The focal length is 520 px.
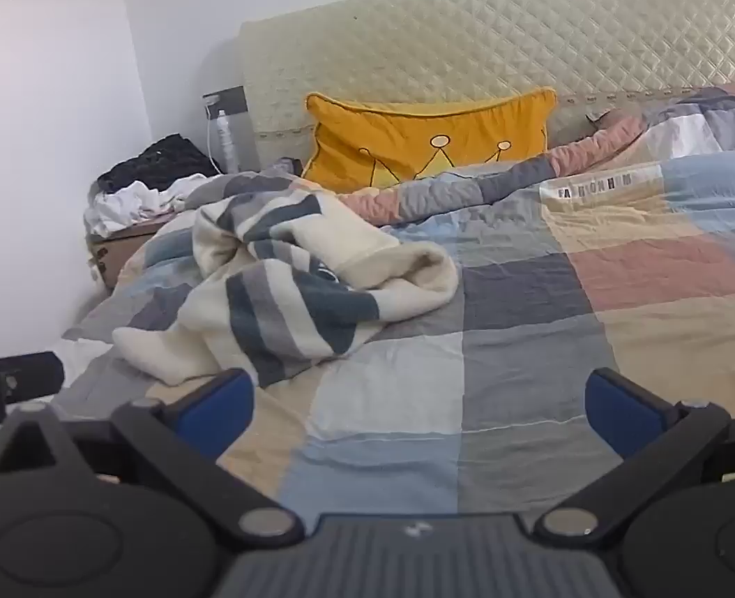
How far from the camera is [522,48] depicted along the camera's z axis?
48.89 inches

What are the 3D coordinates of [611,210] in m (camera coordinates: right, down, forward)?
(0.452, -0.160, 0.867)

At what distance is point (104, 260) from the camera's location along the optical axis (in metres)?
1.489

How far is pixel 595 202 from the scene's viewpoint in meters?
0.895

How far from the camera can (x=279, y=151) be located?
1.540m

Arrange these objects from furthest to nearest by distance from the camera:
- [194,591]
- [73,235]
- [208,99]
[208,99]
[73,235]
[194,591]

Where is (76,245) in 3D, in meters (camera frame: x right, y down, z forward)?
(-0.939, -0.149, 1.459)

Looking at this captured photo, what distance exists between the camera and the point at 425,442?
478mm

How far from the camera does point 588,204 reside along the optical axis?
90.0 centimetres

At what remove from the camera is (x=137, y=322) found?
33.35 inches

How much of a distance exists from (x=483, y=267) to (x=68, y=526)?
2.524 feet

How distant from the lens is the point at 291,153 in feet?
5.005

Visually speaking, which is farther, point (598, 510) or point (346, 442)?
point (346, 442)

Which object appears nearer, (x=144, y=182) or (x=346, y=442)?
(x=346, y=442)

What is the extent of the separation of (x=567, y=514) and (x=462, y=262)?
2.560 ft

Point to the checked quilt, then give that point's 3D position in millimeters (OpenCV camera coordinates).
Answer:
[656,306], at (362, 16, 576)

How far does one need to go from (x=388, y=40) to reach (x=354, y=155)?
37.8 centimetres

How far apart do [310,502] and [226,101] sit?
1.515 m
